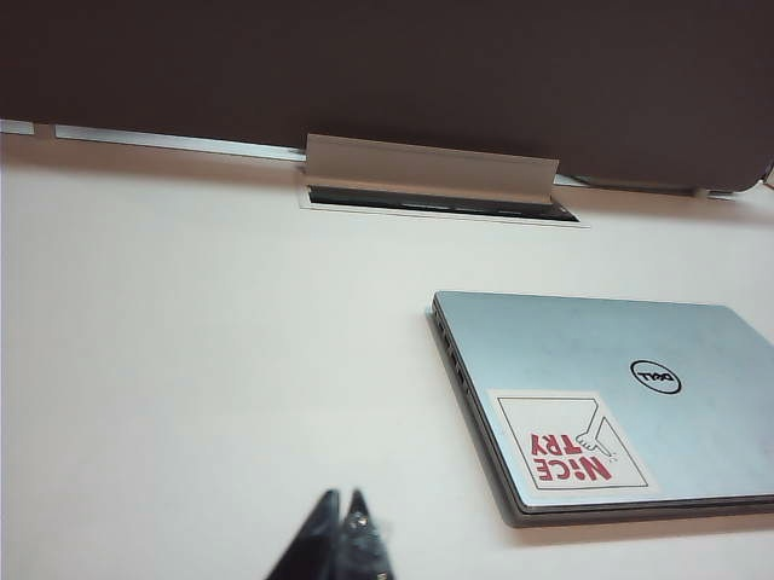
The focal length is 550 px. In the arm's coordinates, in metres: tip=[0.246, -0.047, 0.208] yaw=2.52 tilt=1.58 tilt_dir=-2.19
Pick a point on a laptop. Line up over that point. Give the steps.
Laptop: pixel (605, 400)
Going straight down, the gripper lands: below the picture
Offset right in the picture ≈ 0.186 m
Offset up in the picture ≈ 0.257 m
Picture right, in the arm's axes = (cos(yaw), sin(yaw)) = (cos(2.52), sin(2.52)) = (-0.813, 0.582)
Picture up, in the arm's axes = (-sin(yaw), cos(yaw)) = (-0.582, -0.813)
Move = offset right × picture right + offset up × picture up = 0.186 × (-0.813, 0.582) + 0.257 × (-0.582, -0.813) = (-0.301, -0.101) m
Goal = tip + move = (0.246, -0.047) + (-0.301, -0.101) = (-0.055, -0.148) m
Distance to move = √((-0.301)² + (-0.101)²) = 0.317 m
Already lined up (within 0.02 m)? 0.317 ≥ 0.02, so no
